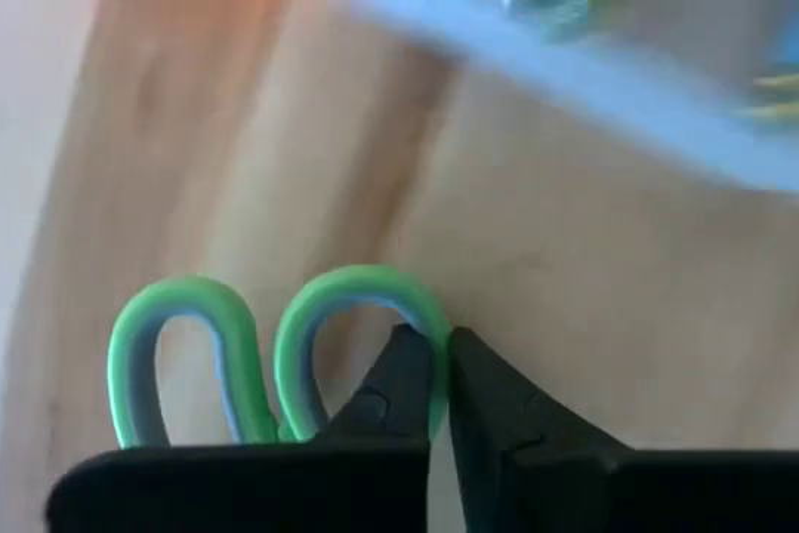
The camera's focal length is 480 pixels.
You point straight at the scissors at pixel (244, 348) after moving 44 mm to the left and 3 mm up.
